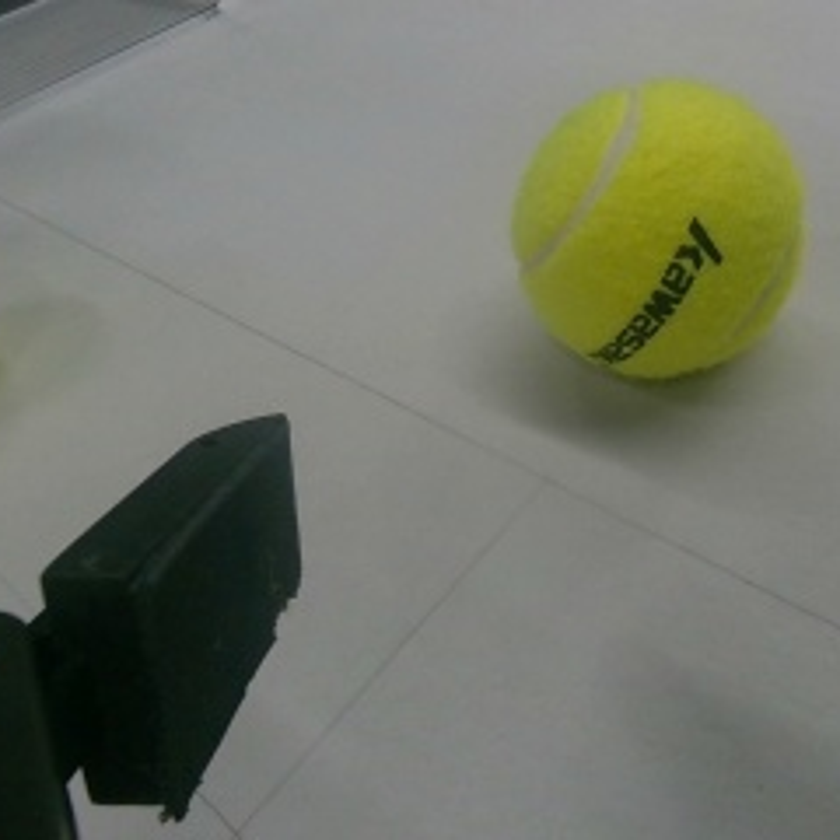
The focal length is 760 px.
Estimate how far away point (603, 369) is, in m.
0.201
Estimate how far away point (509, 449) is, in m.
0.186
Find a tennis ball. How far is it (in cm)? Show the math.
Location: (656, 232)
Opposite edges: (656, 82), (656, 376)
Size in pixels = 376 − 82 = 294 px
Physical size ≈ 6.4 cm
Distance from the camera = focal length × physical size / size in pixels = 760 × 6.4 / 294 = 16.5 cm
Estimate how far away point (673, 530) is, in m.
0.164
